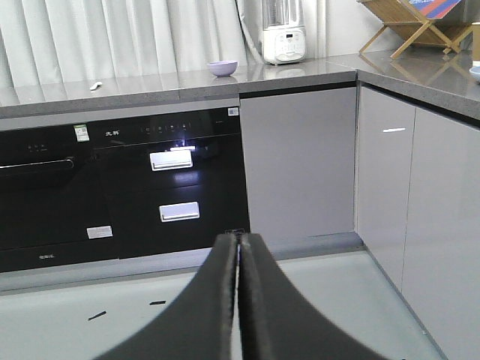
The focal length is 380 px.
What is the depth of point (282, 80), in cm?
143.1
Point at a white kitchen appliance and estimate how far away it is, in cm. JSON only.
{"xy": [283, 28], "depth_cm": 179.8}
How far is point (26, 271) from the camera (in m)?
1.670
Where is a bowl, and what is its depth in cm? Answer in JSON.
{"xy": [226, 67], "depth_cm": 158.7}
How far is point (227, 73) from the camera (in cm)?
160.8
